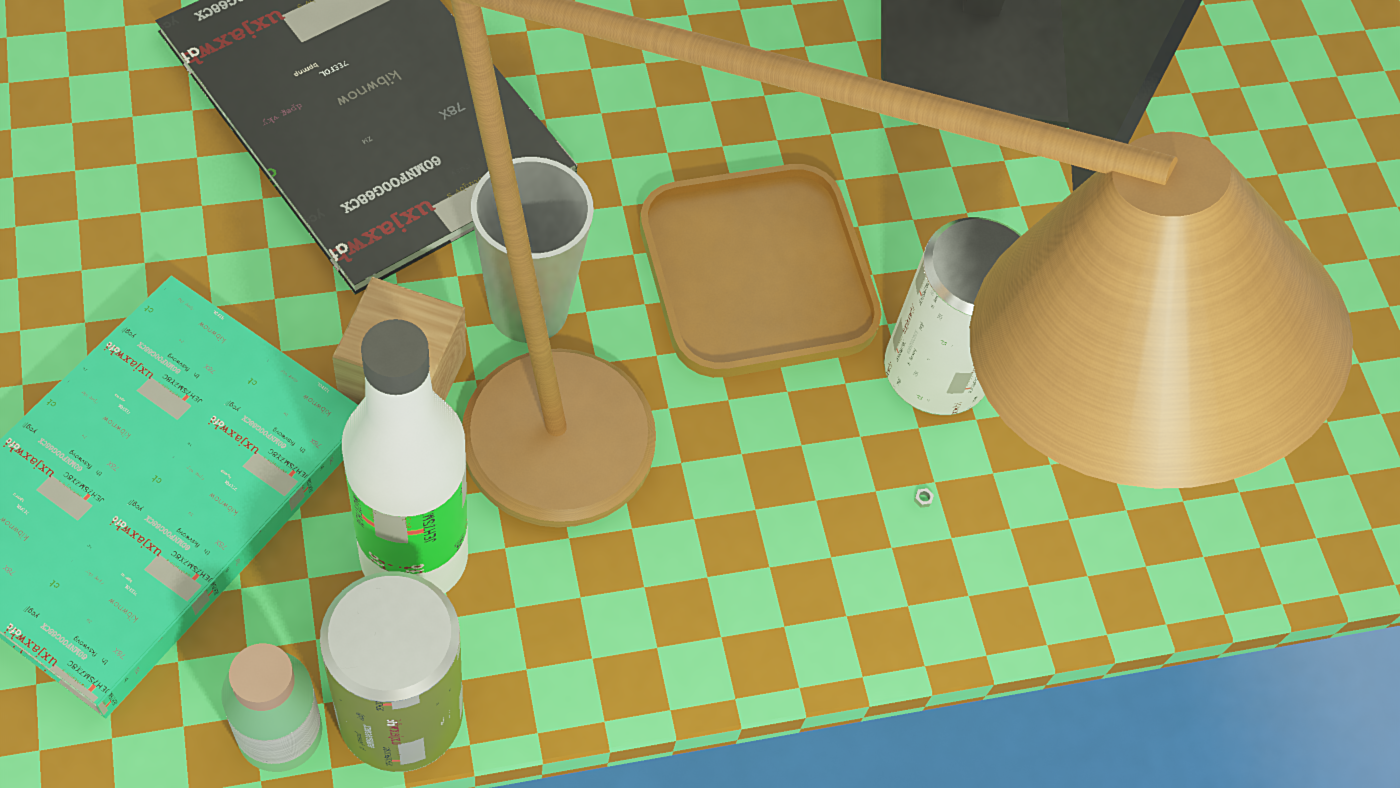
How far away from the viewer does the book located at (152, 488) sit (centimeters)? No need to be exact.
Approx. 99 centimeters
Relative to the can located at (394, 670), how far back does pixel (1374, 168) sit (centimeters)? No need to be exact.
Approx. 36 centimeters
What distance is there between the can located at (394, 670) and the book located at (152, 488) (centimeters)? No need to be exact.
Approx. 22 centimeters
Pixel (290, 469) closer than 200 centimeters to the lens?
Yes
Compute the depth of pixel (231, 434) in camera coordinates. I need it in centimeters. No need to be exact.
Approx. 101 centimeters
please estimate depth for pixel (459, 400)
I need it in centimeters. No need to be exact.
Approx. 106 centimeters
For this image, is the camera closer to pixel (813, 45) or not, when compared with pixel (38, 464)?
No
What's the camera depth reading for pixel (1201, 170) (centimeters)? No need to be exact.
Approx. 63 centimeters
